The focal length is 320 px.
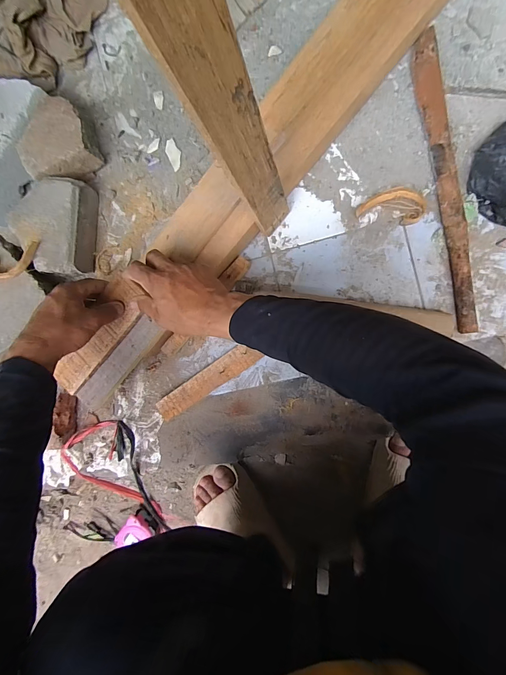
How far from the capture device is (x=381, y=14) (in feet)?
1.355

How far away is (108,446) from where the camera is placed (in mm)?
551

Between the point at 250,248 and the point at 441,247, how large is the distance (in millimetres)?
281

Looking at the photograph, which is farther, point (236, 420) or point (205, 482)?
point (205, 482)

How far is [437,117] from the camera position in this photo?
44.5cm

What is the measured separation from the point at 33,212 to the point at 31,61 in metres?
0.277

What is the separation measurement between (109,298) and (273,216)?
269mm

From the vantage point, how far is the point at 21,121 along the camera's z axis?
492 millimetres

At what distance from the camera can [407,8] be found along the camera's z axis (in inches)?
16.09

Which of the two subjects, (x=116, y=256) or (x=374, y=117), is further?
(x=116, y=256)

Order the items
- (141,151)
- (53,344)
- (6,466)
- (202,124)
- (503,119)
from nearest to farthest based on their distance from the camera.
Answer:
(202,124)
(6,466)
(53,344)
(503,119)
(141,151)

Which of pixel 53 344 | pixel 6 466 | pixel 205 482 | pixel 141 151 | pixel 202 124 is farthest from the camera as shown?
pixel 205 482

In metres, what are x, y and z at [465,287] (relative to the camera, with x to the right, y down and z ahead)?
(0.292, -0.069, 0.435)

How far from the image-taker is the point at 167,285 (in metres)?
0.371

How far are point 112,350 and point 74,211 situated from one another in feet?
0.751

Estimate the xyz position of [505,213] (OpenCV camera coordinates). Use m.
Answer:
(0.339, -0.167, 0.425)

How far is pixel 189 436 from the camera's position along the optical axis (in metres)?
0.531

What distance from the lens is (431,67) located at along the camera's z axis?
0.444 meters

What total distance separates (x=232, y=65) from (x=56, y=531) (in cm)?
88.0

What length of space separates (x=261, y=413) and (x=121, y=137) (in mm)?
522

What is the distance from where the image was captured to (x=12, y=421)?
0.961ft

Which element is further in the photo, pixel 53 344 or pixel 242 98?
pixel 53 344

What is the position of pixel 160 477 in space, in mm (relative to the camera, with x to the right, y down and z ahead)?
(-189, 287, 647)
